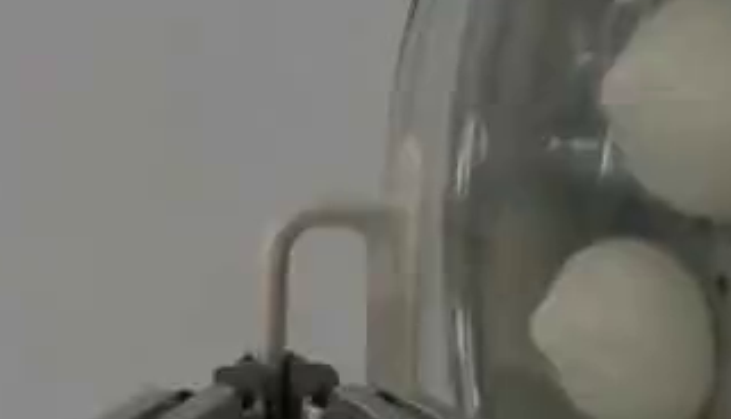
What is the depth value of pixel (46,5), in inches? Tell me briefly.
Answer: Measured from the camera, pixel (46,5) is 18.7 inches away.
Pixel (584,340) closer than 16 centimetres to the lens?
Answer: no
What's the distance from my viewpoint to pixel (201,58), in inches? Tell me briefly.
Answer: The distance from the camera to pixel (201,58) is 19.8 inches.
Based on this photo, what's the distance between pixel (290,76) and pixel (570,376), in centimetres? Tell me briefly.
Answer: Measured in 3D, the distance from pixel (290,76) to pixel (570,376) is 29.5 centimetres.
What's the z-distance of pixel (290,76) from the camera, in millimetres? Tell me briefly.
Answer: In this image, the depth of pixel (290,76) is roughly 517 millimetres.
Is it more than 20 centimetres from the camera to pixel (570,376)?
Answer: yes
